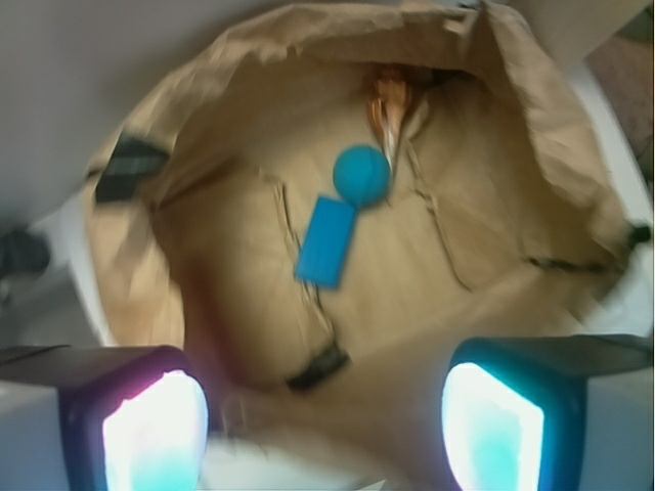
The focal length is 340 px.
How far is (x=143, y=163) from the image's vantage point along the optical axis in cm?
16.1

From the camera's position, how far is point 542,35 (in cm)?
22.5

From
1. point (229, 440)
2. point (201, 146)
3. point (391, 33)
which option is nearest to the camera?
point (229, 440)

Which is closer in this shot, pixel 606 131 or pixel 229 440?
pixel 229 440

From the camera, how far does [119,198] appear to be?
0.502ft

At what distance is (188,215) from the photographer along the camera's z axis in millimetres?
249

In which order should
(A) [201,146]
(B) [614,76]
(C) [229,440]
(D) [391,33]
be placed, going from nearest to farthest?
(C) [229,440] < (D) [391,33] < (A) [201,146] < (B) [614,76]

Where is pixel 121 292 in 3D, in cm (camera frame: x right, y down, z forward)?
(-8.3, 1.8, 14.5)

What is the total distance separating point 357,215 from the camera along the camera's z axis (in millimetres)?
251

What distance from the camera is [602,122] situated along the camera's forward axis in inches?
9.70

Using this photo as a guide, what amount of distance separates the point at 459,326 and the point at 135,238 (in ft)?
0.702

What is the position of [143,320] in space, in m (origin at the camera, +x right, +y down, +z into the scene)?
(-0.074, 0.031, 0.146)

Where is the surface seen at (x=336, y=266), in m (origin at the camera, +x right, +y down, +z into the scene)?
(0.017, 0.011, 0.229)

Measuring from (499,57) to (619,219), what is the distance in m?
0.094

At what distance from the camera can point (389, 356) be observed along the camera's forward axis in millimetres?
241

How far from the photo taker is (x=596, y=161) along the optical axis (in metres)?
0.146

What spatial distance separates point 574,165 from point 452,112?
112 millimetres

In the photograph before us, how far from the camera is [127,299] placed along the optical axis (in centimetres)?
14.6

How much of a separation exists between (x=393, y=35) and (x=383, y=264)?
0.145 meters

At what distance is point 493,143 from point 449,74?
58 millimetres

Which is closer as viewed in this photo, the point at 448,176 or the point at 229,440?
the point at 229,440

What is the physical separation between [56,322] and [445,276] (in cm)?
31.0
